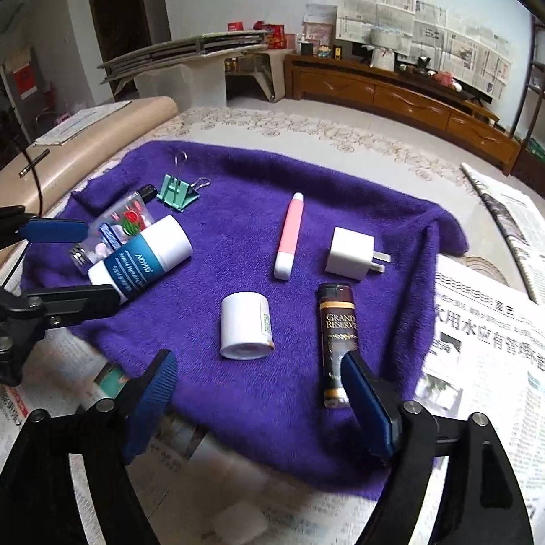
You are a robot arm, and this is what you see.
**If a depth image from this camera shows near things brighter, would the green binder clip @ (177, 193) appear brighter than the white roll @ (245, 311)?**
no

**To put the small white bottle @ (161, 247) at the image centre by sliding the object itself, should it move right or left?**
right

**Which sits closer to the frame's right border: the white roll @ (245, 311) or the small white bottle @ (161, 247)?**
the white roll

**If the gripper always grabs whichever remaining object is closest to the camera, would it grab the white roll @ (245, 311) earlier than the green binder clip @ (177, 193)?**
yes

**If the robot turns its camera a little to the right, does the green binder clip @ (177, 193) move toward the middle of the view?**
no

